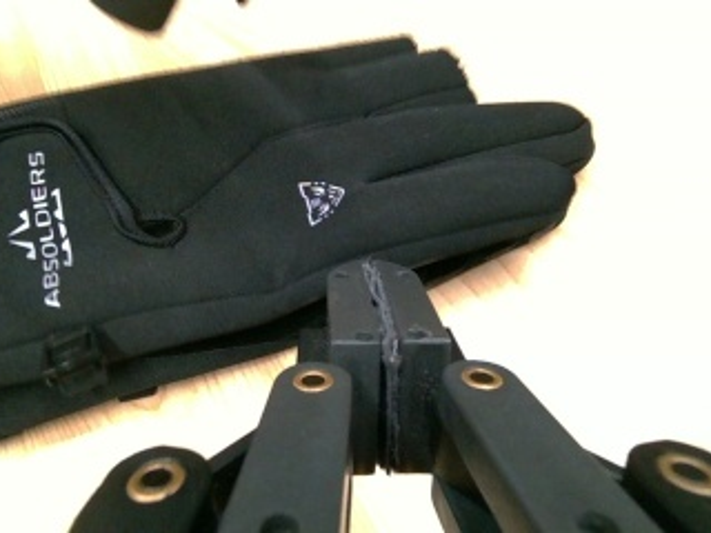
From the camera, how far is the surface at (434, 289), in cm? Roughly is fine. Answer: 16 centimeters
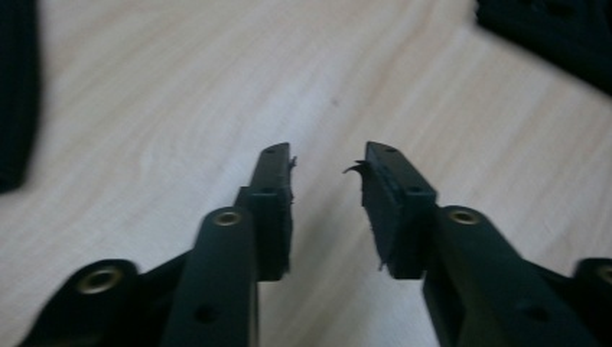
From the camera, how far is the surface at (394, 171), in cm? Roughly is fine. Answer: 9 centimeters
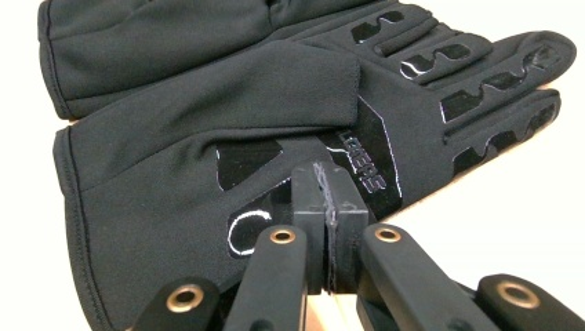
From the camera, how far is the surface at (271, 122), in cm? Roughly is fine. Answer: 16 centimeters
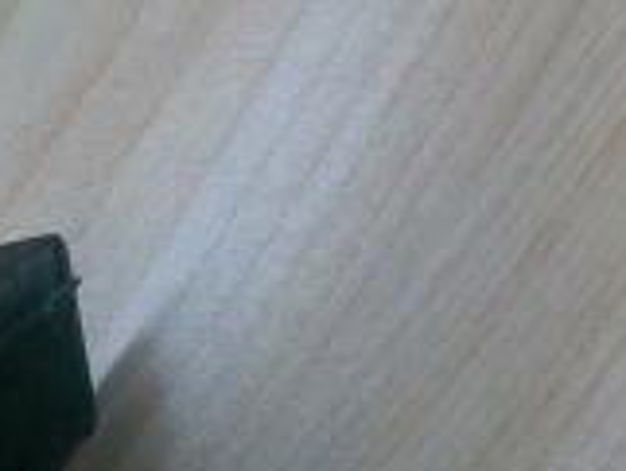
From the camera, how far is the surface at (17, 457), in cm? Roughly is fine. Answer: 7 centimeters
